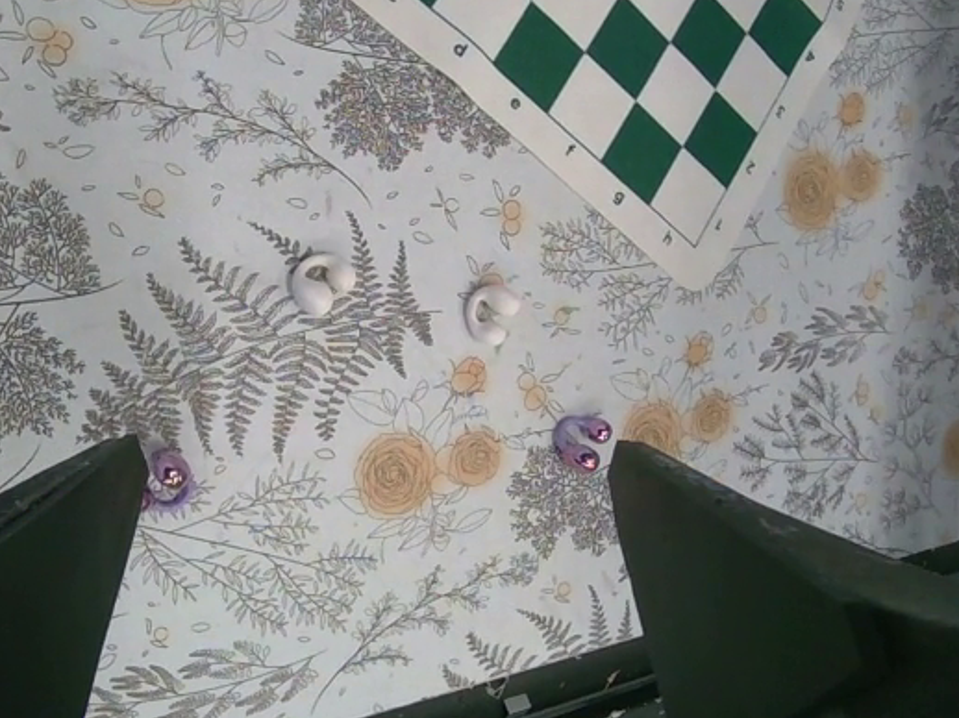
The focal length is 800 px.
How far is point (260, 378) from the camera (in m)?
0.336
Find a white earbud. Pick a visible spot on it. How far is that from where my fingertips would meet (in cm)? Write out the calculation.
Where the fingertips would meet: at (373, 455), depth ≈ 14.9 cm
White earbud: at (493, 304), depth ≈ 36.5 cm
Forward = object depth − fingertip depth = 36.5 − 14.9 = 21.6 cm
Right of the fingertips ≈ 5.2 cm
Down from the fingertips ≈ -4.2 cm
Distance = √(forward² + right² + down²) = √(21.6² + 5.2² + (-4.2)²) = 22.6 cm
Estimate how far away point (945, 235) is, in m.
0.493
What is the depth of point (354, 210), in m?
0.345
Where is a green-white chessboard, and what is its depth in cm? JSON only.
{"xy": [634, 23], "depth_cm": 38.9}
